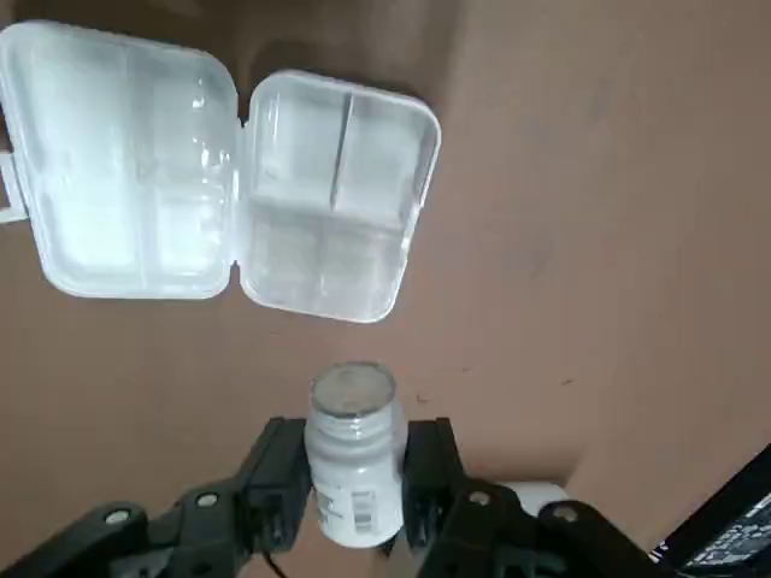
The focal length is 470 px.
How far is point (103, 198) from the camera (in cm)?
19.0
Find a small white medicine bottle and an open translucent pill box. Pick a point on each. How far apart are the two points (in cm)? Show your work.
Small white medicine bottle: at (352, 447), depth ≈ 11.5 cm
Open translucent pill box: at (337, 199), depth ≈ 20.3 cm
Difference across the image ≈ 8.0 cm
Depth difference = 20.3 − 11.5 = 8.8 cm
Straight-line distance = √(difference across the image² + depth difference²) = √(8.0² + 8.8²) = 11.9 cm
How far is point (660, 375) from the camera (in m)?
0.332
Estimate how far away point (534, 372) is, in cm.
31.3
